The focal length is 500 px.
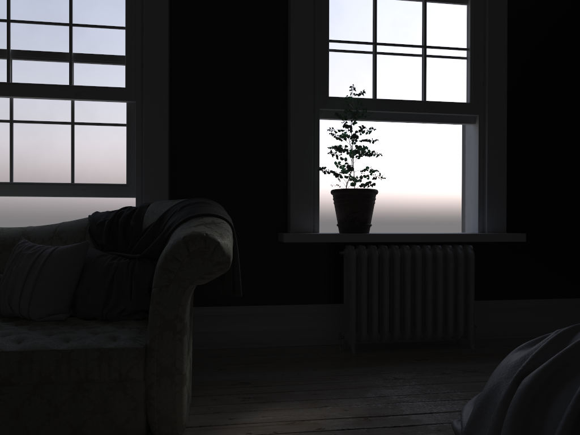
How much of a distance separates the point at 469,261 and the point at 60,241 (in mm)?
2951

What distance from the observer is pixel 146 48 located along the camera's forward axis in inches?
148

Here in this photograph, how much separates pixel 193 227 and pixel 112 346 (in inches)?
25.9

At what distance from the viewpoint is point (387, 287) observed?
3.80m

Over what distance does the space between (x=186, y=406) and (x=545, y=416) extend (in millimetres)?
1539

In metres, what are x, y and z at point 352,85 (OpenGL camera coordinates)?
(0.50, 1.15, -4.06)

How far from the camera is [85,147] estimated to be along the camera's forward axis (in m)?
3.79

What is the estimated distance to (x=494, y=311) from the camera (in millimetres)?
4334

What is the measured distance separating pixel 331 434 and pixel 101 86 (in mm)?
2916

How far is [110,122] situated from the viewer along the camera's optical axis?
3816 mm

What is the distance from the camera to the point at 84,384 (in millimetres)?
2251

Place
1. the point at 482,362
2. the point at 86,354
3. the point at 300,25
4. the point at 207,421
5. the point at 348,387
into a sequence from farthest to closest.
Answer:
1. the point at 300,25
2. the point at 482,362
3. the point at 348,387
4. the point at 207,421
5. the point at 86,354

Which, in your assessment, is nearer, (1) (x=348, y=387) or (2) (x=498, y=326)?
(1) (x=348, y=387)

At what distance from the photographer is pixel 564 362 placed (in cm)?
158

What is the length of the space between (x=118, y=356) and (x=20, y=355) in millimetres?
413

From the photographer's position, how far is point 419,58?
13.6 feet

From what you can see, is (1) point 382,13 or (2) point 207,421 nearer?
(2) point 207,421

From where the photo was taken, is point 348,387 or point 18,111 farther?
point 18,111

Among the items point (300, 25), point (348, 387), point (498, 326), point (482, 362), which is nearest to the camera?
point (348, 387)

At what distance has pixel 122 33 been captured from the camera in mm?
3773

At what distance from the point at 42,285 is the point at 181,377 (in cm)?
102

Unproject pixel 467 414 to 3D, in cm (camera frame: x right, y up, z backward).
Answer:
(66, -70, -188)

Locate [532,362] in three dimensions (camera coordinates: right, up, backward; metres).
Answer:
(0.81, -0.45, -1.68)
